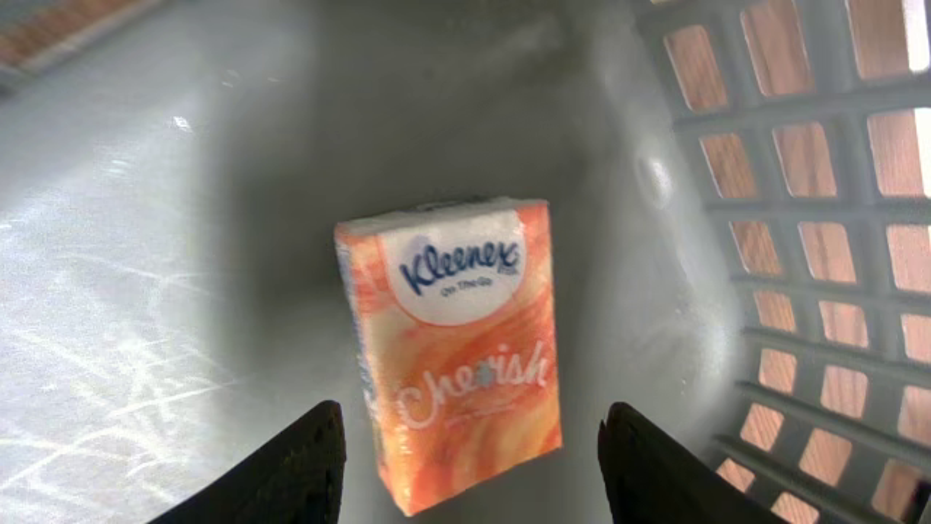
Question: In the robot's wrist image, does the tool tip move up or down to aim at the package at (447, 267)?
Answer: Up.

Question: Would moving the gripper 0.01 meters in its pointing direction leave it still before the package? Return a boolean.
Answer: True

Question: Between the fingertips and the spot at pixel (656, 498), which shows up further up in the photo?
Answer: The fingertips.

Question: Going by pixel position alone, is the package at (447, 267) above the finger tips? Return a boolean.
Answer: True.

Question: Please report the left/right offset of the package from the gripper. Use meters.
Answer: Left 0.004 meters.

